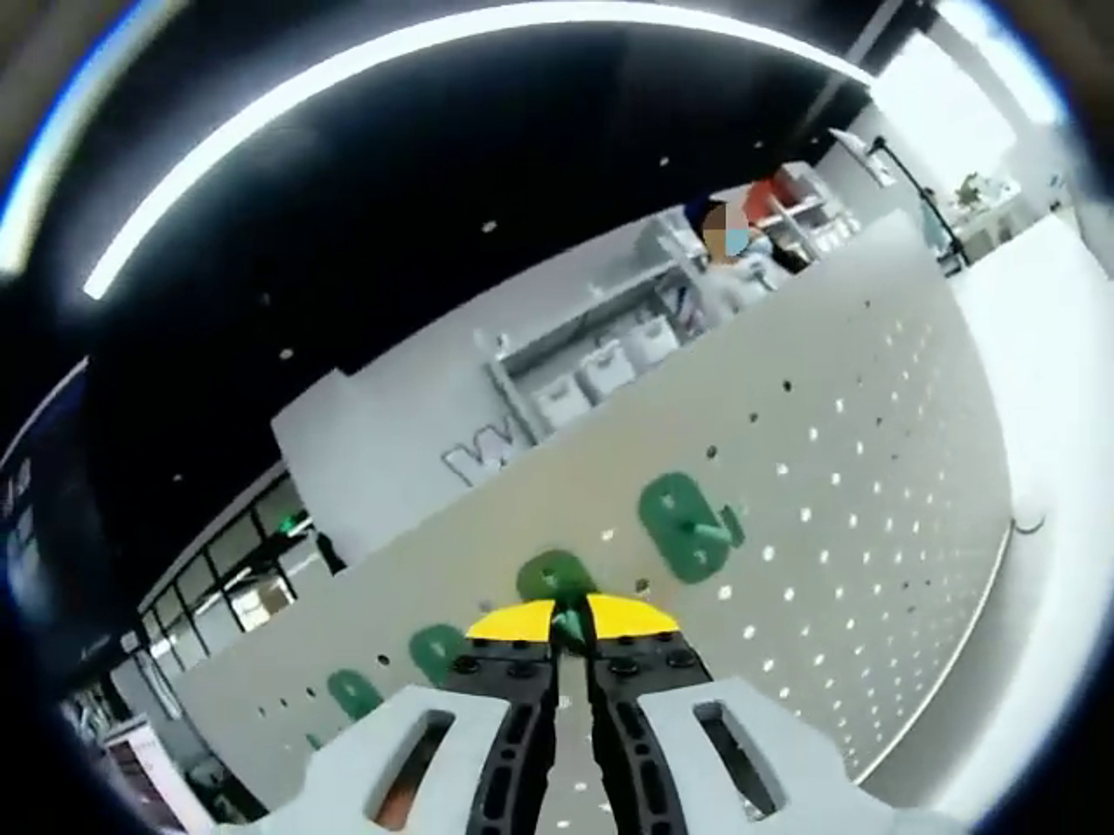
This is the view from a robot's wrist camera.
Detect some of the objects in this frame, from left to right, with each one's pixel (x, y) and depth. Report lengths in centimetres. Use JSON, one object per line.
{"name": "white storage bin", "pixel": [563, 400], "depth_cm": 207.7}
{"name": "white storage bin", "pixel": [608, 367], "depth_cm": 208.2}
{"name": "white shelf", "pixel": [625, 294], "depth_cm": 239.1}
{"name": "white storage bin", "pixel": [651, 341], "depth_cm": 213.5}

